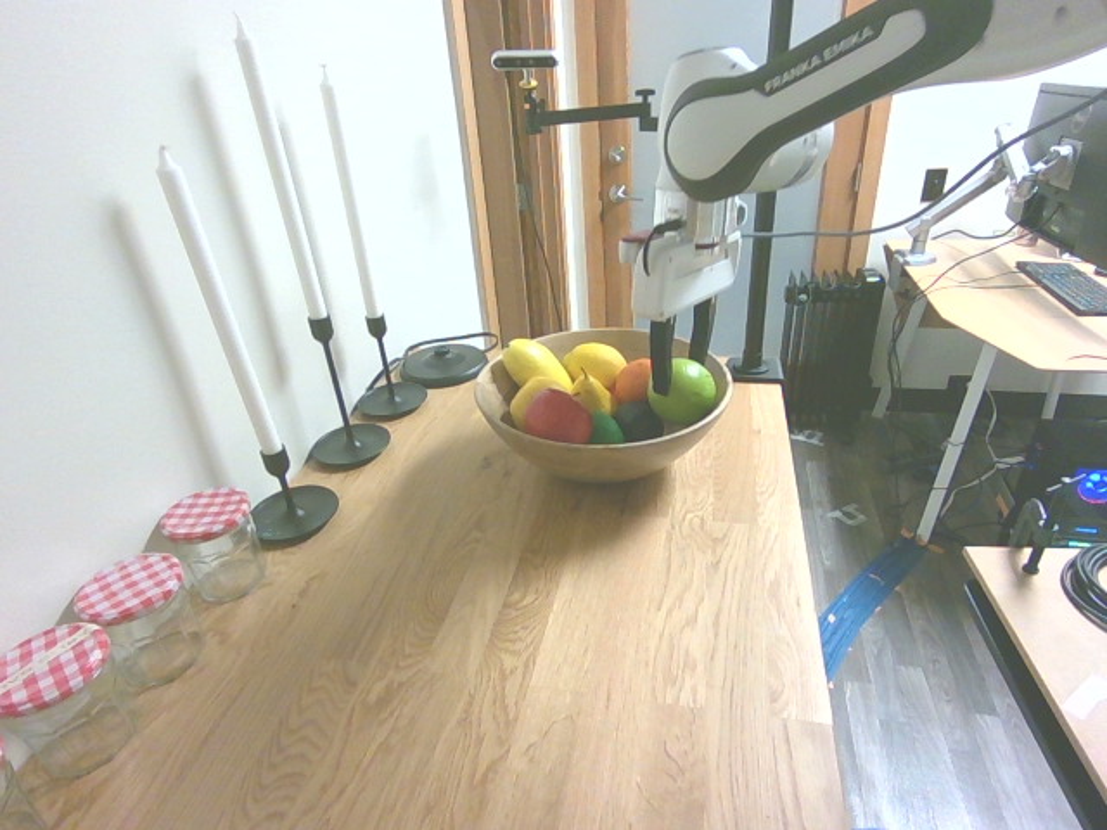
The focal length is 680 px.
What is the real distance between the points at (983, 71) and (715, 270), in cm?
33.3
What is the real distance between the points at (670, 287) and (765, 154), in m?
0.176
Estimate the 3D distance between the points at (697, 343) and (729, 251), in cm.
11.3
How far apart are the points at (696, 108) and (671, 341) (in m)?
0.253
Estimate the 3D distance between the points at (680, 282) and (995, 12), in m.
0.335
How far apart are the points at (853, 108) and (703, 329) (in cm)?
34.4
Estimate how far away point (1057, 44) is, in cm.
44.9
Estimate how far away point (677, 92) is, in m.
0.663
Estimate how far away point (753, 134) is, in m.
0.540
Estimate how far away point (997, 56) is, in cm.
45.7
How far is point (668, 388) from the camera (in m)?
0.773
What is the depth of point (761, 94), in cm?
52.8
